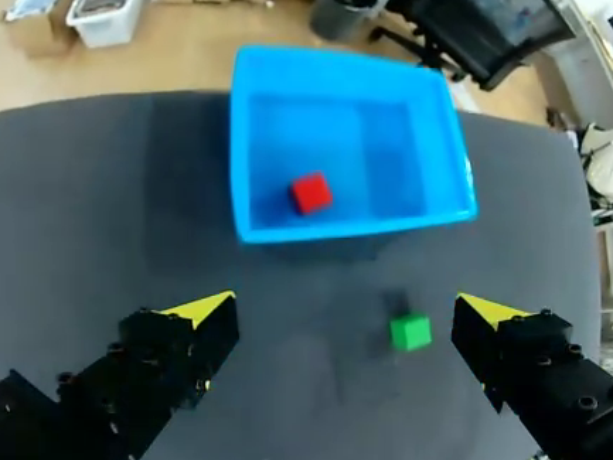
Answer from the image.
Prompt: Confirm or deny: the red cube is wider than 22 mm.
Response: yes

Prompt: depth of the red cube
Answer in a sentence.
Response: It's roughly 265 mm from the lens.

